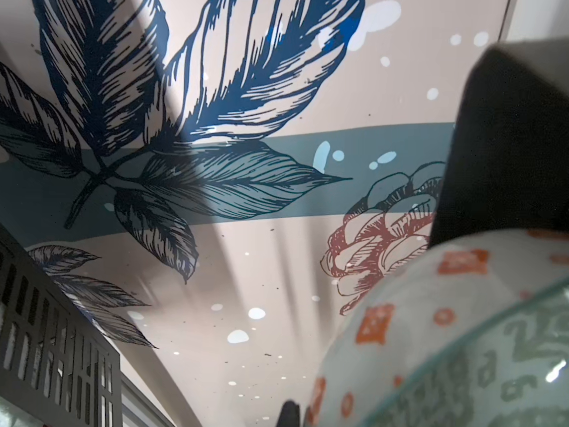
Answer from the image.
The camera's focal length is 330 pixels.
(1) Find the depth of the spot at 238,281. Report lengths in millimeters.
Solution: roughly 399 mm
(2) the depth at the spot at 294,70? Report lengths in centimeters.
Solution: roughly 24.6 cm
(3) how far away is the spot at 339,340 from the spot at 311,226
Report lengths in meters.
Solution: roughly 0.261 m
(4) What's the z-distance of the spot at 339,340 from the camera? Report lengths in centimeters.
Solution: roughly 8.1 cm
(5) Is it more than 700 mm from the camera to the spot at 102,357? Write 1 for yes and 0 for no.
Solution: 0
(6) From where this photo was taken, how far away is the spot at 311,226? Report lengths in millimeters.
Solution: roughly 340 mm
